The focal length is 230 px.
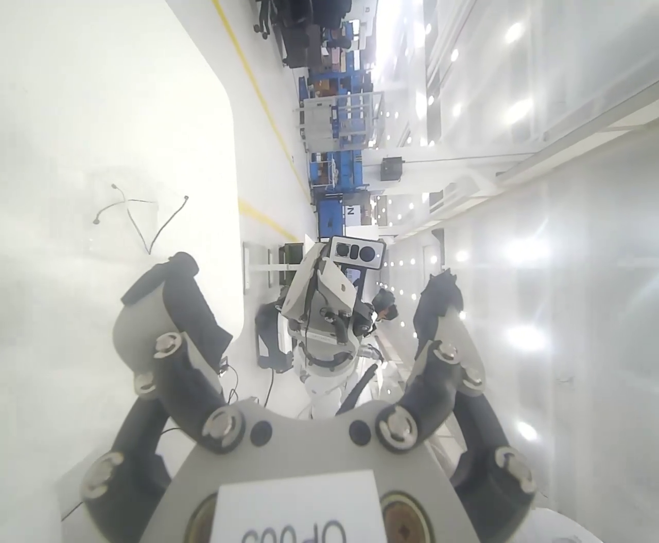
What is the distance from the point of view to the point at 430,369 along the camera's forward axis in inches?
2.95

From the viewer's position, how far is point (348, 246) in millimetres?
270

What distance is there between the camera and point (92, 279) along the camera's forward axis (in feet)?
0.792

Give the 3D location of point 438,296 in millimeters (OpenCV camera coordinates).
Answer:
(52, 11, 98)

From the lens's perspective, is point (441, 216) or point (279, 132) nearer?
point (279, 132)

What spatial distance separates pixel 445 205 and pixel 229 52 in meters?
5.043

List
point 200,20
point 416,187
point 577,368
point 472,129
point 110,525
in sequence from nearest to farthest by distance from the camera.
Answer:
point 110,525 → point 200,20 → point 577,368 → point 472,129 → point 416,187

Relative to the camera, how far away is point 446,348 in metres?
0.080

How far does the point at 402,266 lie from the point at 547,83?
463.9cm

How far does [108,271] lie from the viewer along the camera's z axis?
0.847ft

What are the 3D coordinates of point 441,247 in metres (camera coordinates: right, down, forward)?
(3.269, -0.599, 6.017)

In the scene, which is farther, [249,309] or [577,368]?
[577,368]

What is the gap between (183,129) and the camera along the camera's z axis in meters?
0.386

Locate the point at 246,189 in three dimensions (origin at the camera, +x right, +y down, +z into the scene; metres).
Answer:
(-0.686, -0.782, 2.227)

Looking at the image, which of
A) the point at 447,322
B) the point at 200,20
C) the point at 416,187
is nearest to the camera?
the point at 447,322

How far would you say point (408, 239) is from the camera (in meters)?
7.003

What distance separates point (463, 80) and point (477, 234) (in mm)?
3345

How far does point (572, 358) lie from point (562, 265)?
1332mm

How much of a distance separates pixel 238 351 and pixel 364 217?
570.9 cm

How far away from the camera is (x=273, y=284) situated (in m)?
2.931

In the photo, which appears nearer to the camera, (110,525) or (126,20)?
(110,525)

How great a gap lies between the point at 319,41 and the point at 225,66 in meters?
2.526

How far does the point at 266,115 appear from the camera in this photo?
9.160 ft
